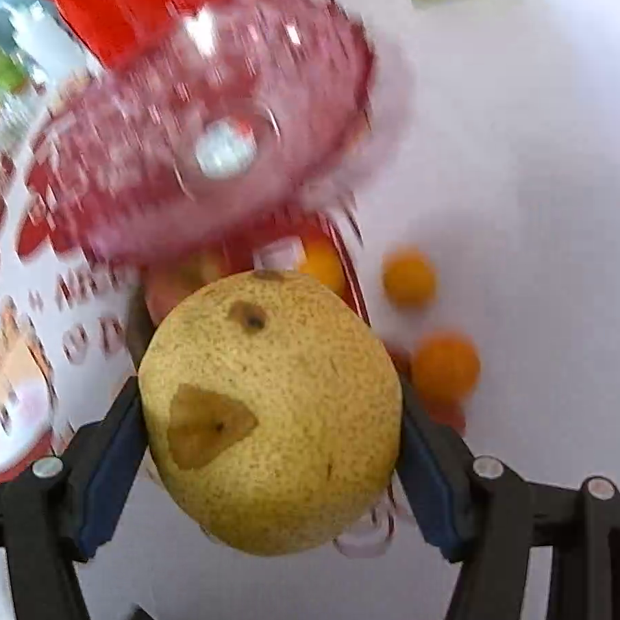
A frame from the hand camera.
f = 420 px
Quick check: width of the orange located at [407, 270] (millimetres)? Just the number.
32
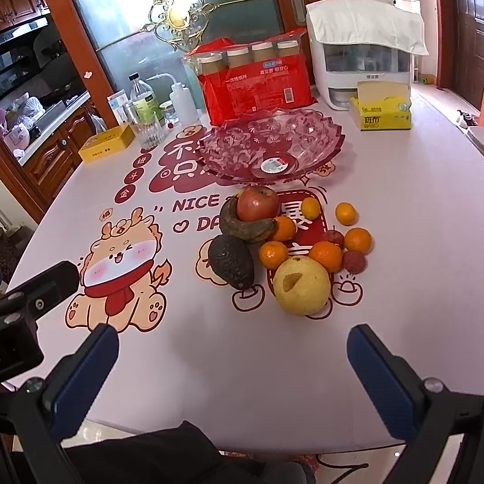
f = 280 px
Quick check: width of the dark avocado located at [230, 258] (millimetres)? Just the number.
56
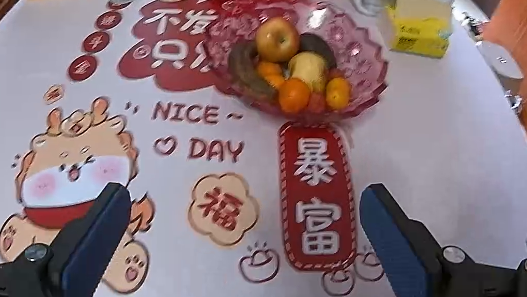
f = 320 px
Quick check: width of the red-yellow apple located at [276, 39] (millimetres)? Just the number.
65
